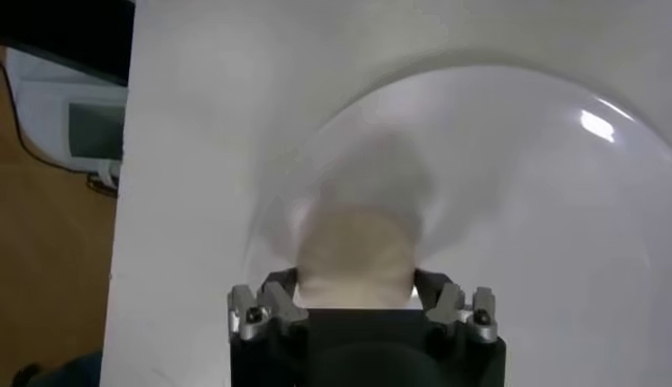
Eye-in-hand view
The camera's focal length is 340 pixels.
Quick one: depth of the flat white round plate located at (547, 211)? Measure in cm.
23.9 centimetres

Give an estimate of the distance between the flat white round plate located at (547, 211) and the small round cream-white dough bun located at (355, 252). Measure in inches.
5.4 inches

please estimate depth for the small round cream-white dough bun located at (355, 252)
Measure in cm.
23.2 centimetres

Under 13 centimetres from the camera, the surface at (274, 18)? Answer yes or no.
no

